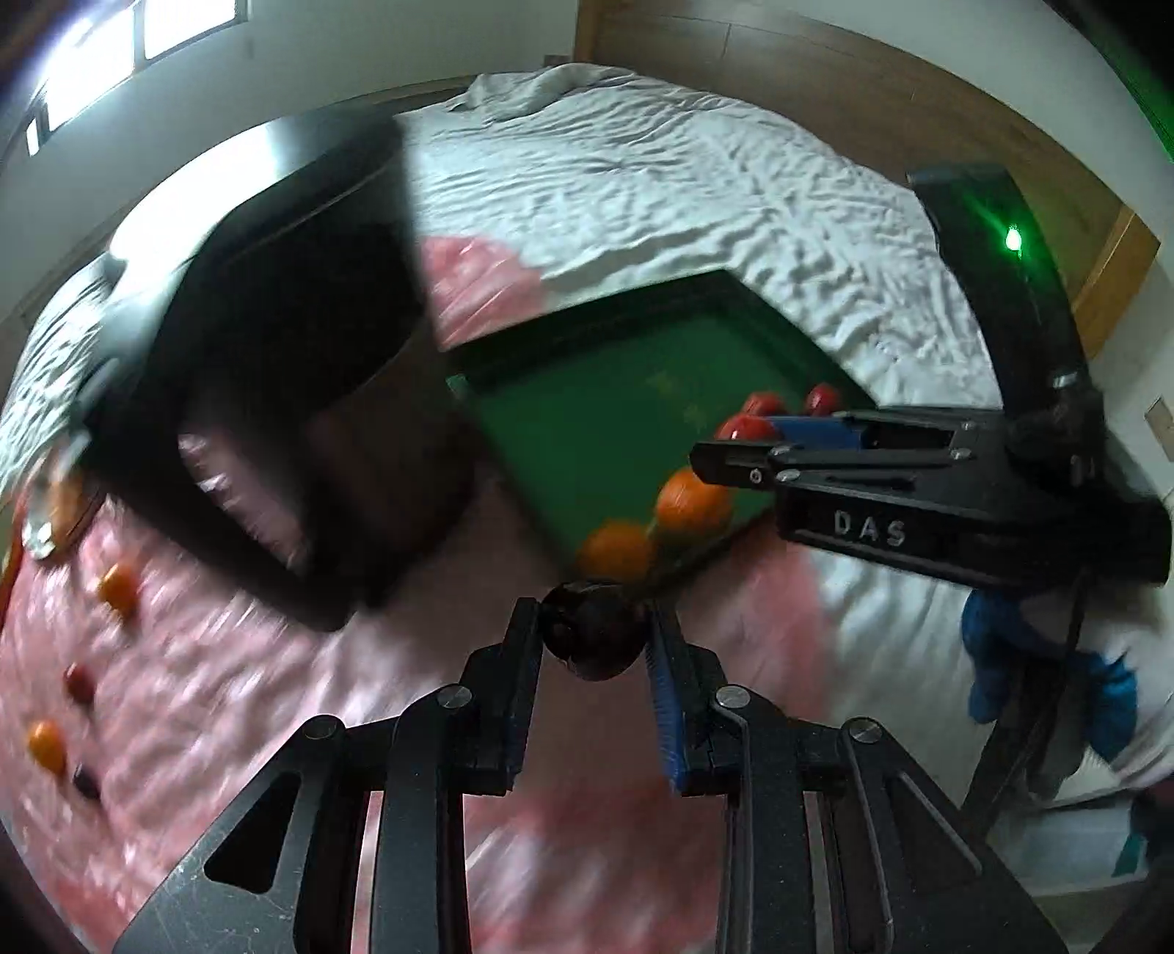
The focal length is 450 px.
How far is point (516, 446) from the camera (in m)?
0.303
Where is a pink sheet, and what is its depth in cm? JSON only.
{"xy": [588, 859], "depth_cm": 15.5}
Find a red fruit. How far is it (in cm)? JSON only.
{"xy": [743, 425], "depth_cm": 19.2}
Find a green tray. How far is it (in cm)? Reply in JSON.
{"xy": [593, 398], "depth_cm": 33.1}
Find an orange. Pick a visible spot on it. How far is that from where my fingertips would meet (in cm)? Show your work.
Where the fingertips would meet: pixel (587, 612), depth ≈ 13.1 cm
Orange: pixel (621, 555), depth ≈ 23.5 cm
Forward = object depth - fingertip depth = 23.5 - 13.1 = 10.4 cm
Right of the fingertips ≈ 1.8 cm
Down from the fingertips ≈ -0.3 cm
Total distance = sqrt(forward^2 + right^2 + down^2) = sqrt(10.4^2 + 1.8^2 + (-0.3)^2) = 10.6 cm
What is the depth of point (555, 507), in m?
0.281
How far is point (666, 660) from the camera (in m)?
0.090
